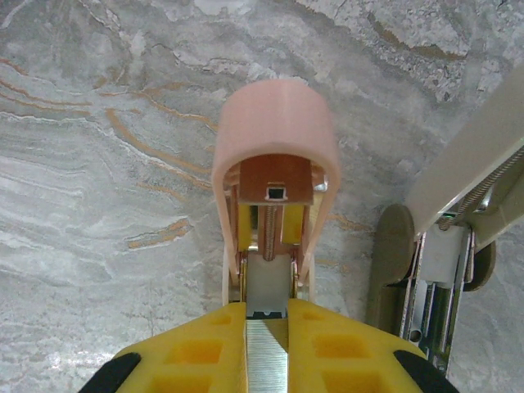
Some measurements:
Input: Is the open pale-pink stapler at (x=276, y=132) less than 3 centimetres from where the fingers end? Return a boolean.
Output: false
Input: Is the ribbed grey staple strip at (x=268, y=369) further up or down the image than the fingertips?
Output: down
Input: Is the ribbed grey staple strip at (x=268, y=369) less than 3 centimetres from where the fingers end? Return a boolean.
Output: true
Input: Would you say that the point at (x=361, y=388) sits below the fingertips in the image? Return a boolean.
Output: true
